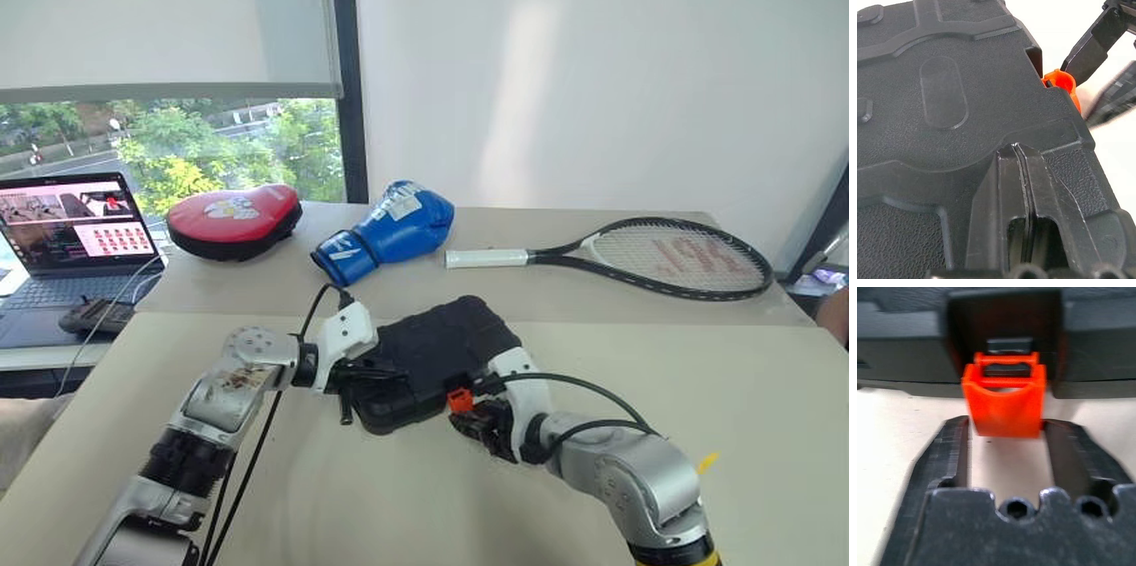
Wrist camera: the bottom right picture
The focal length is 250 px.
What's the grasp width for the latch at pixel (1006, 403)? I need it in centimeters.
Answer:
2.9 centimeters
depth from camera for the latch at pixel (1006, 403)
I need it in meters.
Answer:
0.089 meters
